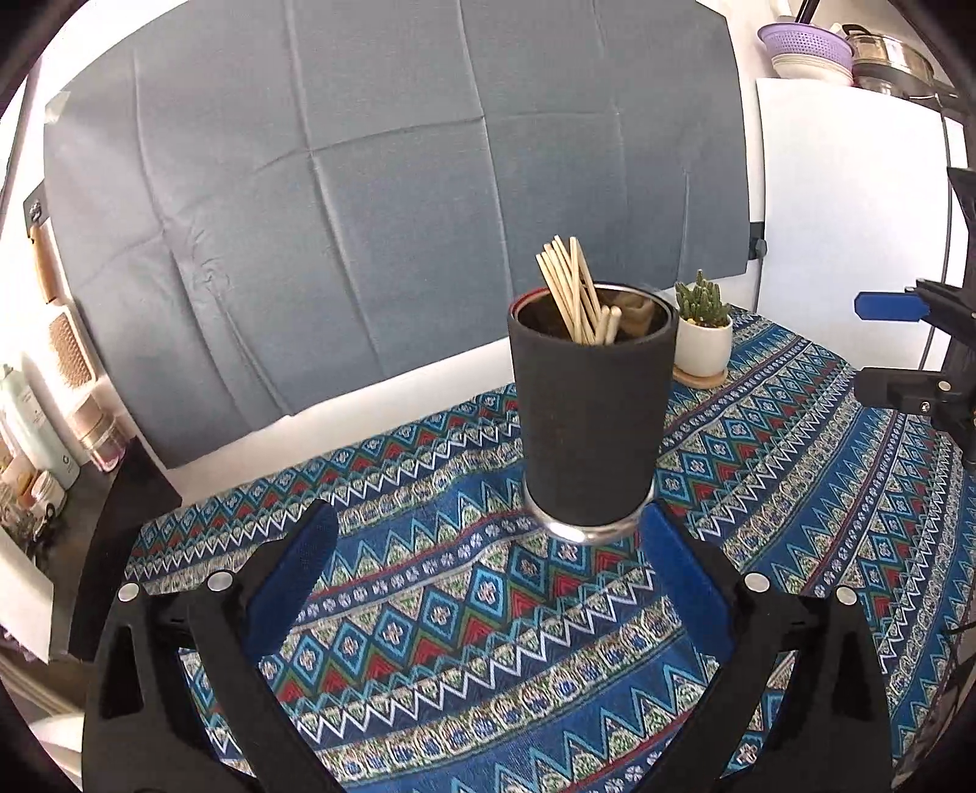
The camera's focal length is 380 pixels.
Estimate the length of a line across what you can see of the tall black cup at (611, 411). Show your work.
True size ≈ 10.0 cm
Opposite edges: (519, 420), (667, 407)
Apparent size = √((667 - 519)² + (420 - 407)²) = 149 px
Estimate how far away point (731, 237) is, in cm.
60.4
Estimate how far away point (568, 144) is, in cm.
40.9
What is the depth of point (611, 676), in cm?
17.5
